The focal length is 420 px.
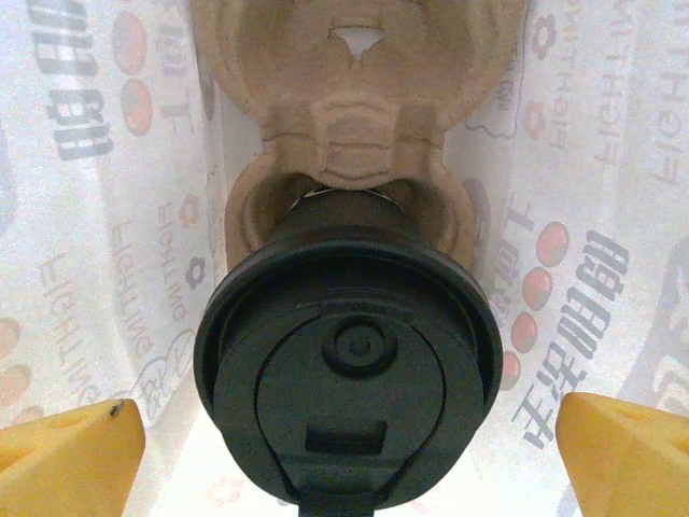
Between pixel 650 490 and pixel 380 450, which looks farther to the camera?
pixel 380 450

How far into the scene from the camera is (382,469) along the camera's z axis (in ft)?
0.375

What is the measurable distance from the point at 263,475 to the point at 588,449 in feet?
0.262

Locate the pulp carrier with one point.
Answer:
(355, 97)

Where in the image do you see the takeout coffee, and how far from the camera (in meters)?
(350,372), 0.101 meters

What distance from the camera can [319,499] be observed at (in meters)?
0.119

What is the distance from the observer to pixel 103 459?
3.18 inches

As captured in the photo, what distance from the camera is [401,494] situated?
0.387 ft

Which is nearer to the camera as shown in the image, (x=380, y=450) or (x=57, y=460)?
(x=57, y=460)

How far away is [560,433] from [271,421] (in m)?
0.068

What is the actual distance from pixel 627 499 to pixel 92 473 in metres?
0.096

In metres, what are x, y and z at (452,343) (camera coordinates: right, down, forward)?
(0.025, 0.019, 0.097)

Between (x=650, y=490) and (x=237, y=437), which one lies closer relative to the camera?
(x=650, y=490)

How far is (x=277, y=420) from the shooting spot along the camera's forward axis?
0.343ft

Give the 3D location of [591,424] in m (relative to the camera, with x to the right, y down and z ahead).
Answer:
(0.048, 0.033, 0.082)

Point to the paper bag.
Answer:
(97, 214)

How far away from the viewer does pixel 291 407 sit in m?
0.103

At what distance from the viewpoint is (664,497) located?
6.4 cm

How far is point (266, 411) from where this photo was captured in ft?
0.339

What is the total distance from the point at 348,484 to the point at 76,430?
2.84 inches
